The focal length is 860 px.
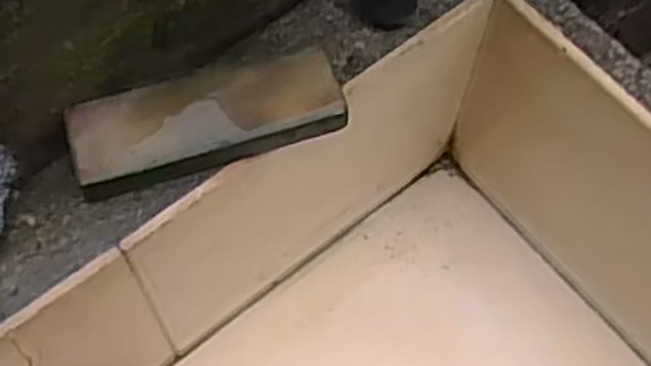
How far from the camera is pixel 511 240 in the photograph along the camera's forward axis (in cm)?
66.1

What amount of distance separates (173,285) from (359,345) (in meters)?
0.17

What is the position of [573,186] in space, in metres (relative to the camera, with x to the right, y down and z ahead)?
(0.171, 0.003, 0.599)

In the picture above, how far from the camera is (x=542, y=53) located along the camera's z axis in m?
0.53

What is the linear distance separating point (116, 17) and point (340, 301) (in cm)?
29.5

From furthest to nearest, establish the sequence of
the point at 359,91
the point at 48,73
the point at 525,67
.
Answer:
the point at 525,67 → the point at 359,91 → the point at 48,73

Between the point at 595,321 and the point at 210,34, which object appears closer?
the point at 210,34

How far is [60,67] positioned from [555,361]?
407 millimetres

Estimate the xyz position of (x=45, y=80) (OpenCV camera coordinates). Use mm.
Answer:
(-146, -53, 442)

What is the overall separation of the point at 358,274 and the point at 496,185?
0.414 ft

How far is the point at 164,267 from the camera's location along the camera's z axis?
497mm

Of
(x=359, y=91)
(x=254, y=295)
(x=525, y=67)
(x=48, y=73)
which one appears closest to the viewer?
(x=48, y=73)

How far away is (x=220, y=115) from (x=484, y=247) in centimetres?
27.8

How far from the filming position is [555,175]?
23.92 inches

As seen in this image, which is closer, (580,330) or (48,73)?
(48,73)

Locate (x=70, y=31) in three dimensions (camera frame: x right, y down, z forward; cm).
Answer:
(-12.8, -7.6, 42.7)

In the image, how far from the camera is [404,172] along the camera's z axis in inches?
26.19

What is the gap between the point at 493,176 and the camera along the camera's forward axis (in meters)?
0.66

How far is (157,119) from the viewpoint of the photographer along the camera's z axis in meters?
0.46

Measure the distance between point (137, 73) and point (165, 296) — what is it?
0.14 meters

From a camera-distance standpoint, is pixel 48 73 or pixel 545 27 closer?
pixel 48 73

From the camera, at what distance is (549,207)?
2.064ft

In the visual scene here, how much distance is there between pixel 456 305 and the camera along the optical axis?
648 millimetres
